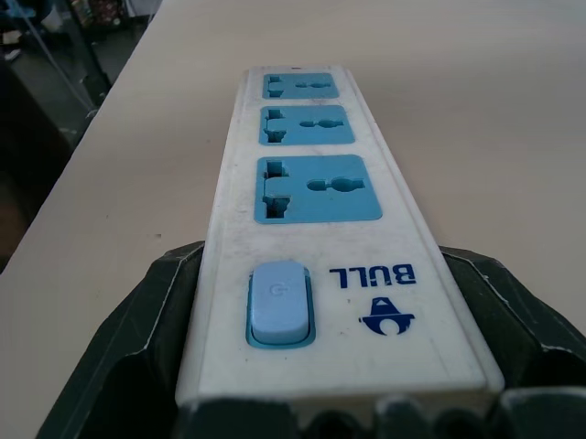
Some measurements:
How long is the pale blue switch at (279, 308) in reality?
0.016 m

How wide does the hand have to open to take the pale blue switch at (279, 308)?
0.010 m

